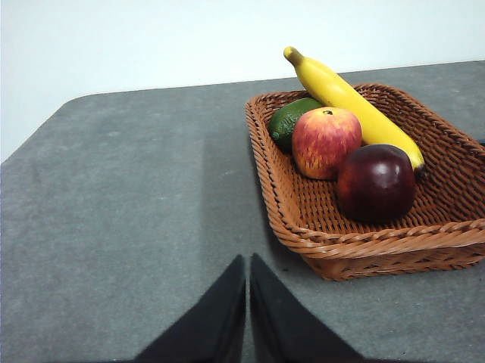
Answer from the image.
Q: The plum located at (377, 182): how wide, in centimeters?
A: 6.2 centimeters
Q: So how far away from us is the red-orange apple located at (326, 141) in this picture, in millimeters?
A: 323 millimeters
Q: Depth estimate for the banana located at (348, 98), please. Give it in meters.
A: 0.387 meters
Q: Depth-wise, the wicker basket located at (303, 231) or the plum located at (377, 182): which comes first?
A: the wicker basket
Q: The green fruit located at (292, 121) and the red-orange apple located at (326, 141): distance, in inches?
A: 2.8 inches
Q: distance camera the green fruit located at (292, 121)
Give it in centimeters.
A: 38.3 centimeters
